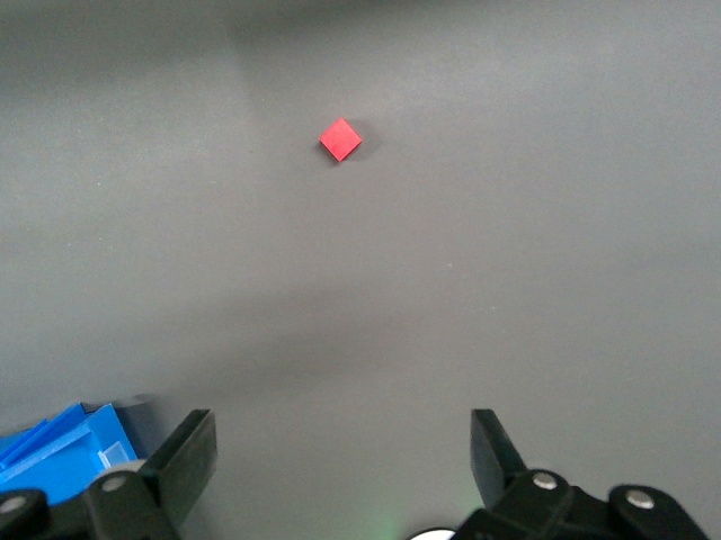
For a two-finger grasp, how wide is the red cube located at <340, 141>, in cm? About 3.9 centimeters, judging by the image.
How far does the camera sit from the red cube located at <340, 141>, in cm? Approximately 51.4 centimeters.
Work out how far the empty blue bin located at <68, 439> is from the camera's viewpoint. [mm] The empty blue bin located at <68, 439> sits about 530 millimeters away.
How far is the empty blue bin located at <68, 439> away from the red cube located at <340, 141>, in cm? Roughly 49.3 centimeters in a straight line.
